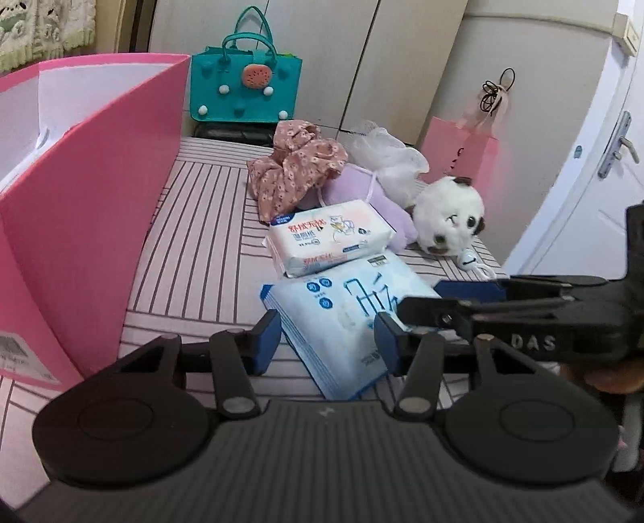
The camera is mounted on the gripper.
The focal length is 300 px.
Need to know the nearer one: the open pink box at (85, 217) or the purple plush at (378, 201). the open pink box
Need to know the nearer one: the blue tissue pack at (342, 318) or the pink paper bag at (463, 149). the blue tissue pack
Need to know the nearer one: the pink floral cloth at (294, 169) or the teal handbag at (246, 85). the pink floral cloth
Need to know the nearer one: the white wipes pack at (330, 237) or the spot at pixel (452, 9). the white wipes pack at (330, 237)
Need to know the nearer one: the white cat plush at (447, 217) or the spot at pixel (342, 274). the spot at pixel (342, 274)
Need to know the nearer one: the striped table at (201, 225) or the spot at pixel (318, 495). the spot at pixel (318, 495)
